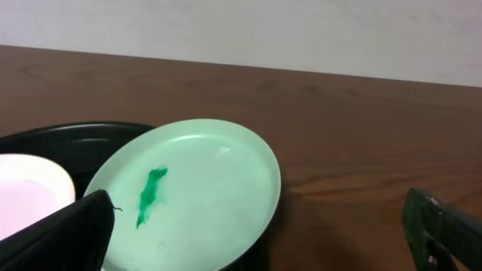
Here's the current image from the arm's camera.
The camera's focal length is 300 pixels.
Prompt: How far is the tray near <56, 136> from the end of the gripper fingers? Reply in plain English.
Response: The gap between the jaw tips and the tray near <56, 136> is about 33.4 centimeters.

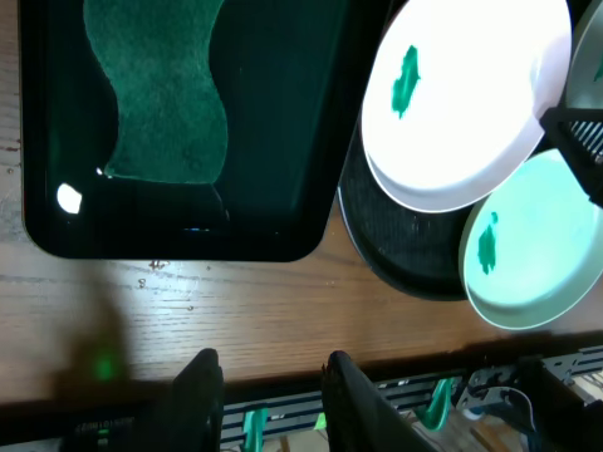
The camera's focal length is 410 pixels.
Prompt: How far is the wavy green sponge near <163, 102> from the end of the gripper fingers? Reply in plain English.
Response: The gap between the jaw tips and the wavy green sponge near <163, 102> is about 17.8 centimeters.

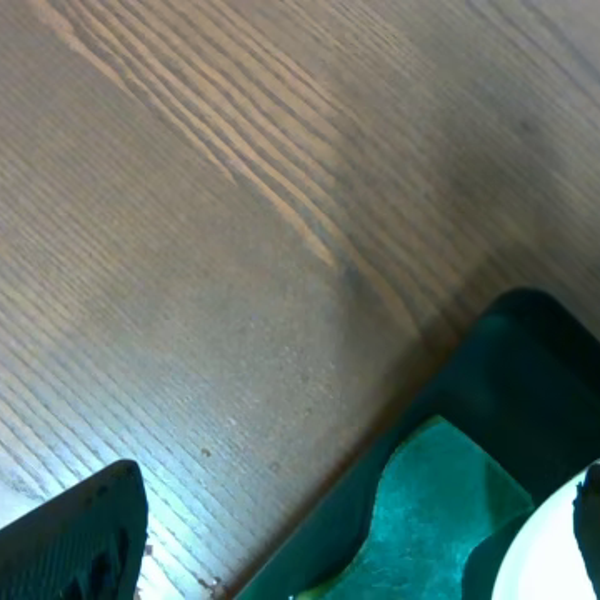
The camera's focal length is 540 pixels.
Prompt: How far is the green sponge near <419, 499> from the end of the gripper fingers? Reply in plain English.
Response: The gap between the jaw tips and the green sponge near <419, 499> is about 18.1 centimeters.

